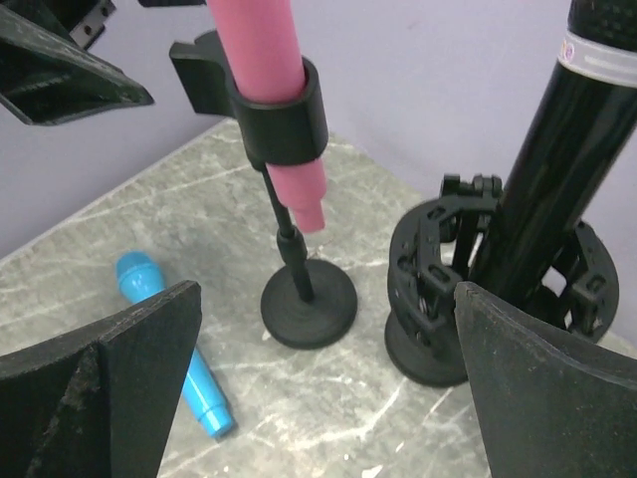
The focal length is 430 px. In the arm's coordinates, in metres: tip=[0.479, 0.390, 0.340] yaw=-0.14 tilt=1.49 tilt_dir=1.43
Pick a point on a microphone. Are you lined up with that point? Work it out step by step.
Microphone: pixel (631, 39)
Spot straight below the gripper: (359, 454)
Gap right in the image ~ 0.096 m
Gap up in the image ~ 0.050 m
Image right, in the arm's axes = (cos(yaw), sin(yaw)) = (cos(-0.14), sin(-0.14)) = (0.990, -0.140)
Image up, in the arm's axes = (-sin(yaw), cos(yaw)) = (0.140, 0.990)
Move = gap right * image right + gap up * image up = 0.096 * (0.990, -0.140) + 0.050 * (0.140, 0.990) = (0.102, 0.036) m
New position = tip + move = (0.479, 0.390) + (0.102, 0.036) = (0.581, 0.426) m
Distance to move = sqrt(0.102**2 + 0.036**2) = 0.108 m
Lined up (within 0.02 m)? 0.108 >= 0.02, so no
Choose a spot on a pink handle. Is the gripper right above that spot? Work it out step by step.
Pink handle: pixel (256, 30)
Spot straight below the gripper: (359, 454)
Gap right in the image ~ -0.027 m
Gap up in the image ~ 0.101 m
Image right, in the arm's axes = (cos(yaw), sin(yaw)) = (cos(-0.14), sin(-0.14)) = (0.990, -0.140)
Image up, in the arm's axes = (-sin(yaw), cos(yaw)) = (0.140, 0.990)
Move = gap right * image right + gap up * image up = -0.027 * (0.990, -0.140) + 0.101 * (0.140, 0.990) = (-0.013, 0.104) m
New position = tip + move = (0.479, 0.390) + (-0.013, 0.104) = (0.466, 0.494) m
Distance to move = sqrt((-0.013)**2 + 0.104**2) = 0.105 m
Lined up (within 0.02 m)? 0.105 >= 0.02, so no
